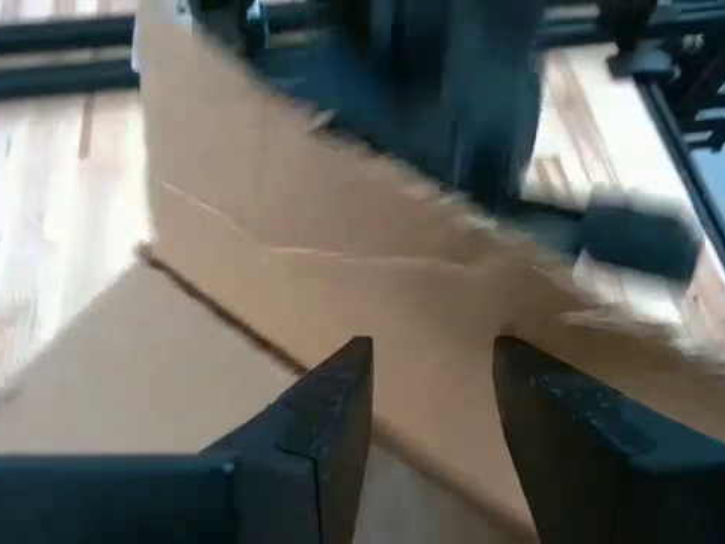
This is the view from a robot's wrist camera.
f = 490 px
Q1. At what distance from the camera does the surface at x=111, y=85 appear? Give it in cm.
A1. 44.8 cm

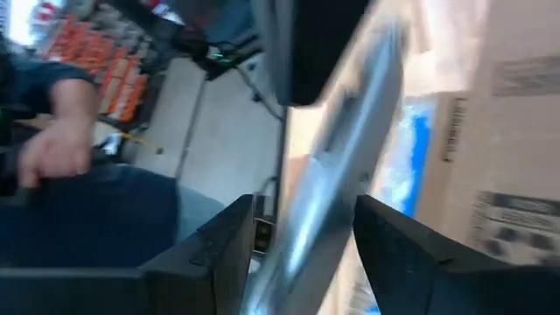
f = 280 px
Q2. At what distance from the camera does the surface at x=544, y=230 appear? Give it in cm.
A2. 12.0 cm

